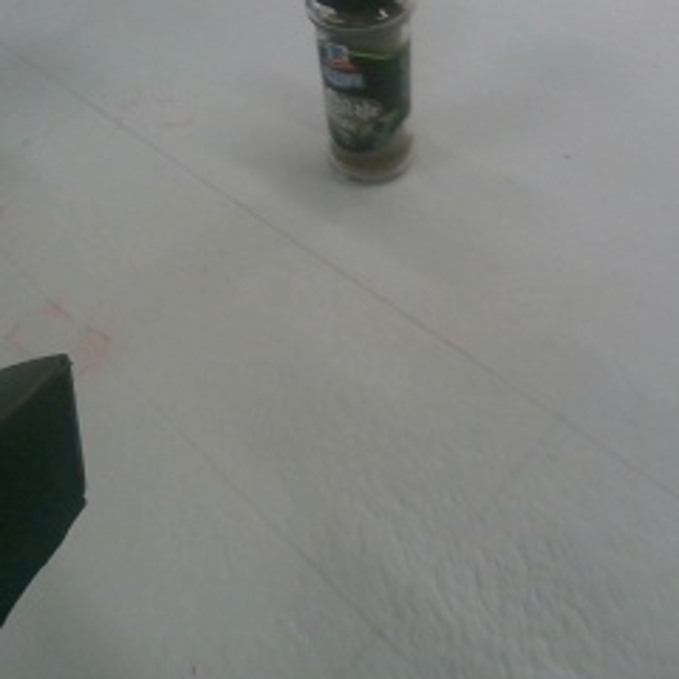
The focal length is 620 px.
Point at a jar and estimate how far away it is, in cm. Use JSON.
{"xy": [363, 94], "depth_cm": 24.5}
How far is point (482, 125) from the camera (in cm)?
30.2
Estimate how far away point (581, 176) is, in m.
0.274
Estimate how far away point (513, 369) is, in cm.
22.2
